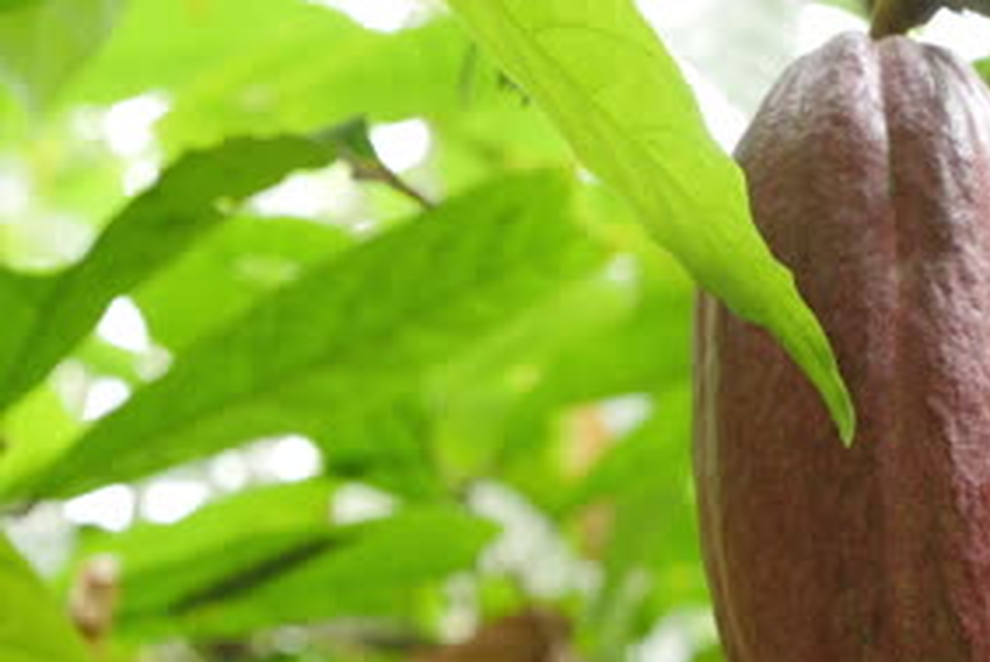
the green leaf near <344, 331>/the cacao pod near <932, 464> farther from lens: The green leaf.
